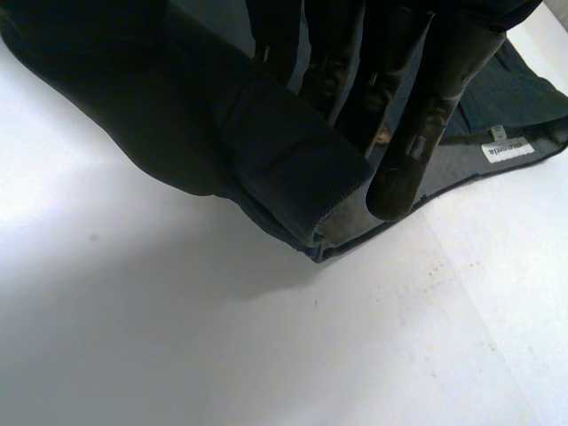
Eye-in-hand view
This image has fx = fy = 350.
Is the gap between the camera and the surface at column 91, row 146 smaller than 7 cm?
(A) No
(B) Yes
A

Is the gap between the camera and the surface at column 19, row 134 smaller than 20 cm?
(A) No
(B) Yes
B

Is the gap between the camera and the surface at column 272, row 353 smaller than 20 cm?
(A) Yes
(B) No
A

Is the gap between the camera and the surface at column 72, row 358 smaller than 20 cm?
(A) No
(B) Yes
B

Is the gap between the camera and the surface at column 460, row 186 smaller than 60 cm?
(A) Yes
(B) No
A

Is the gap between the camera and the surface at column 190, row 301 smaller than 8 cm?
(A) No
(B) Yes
A

